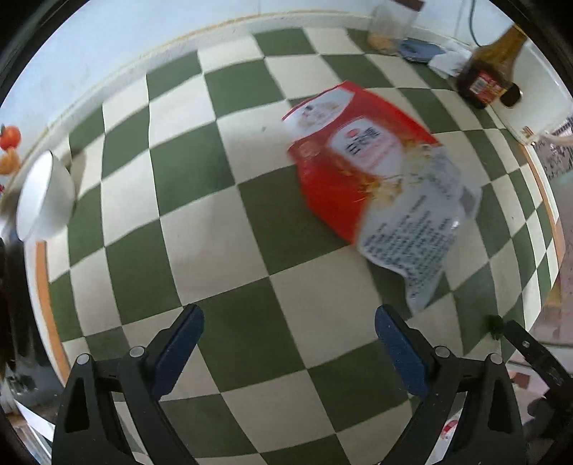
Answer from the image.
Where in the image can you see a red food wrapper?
(372,186)
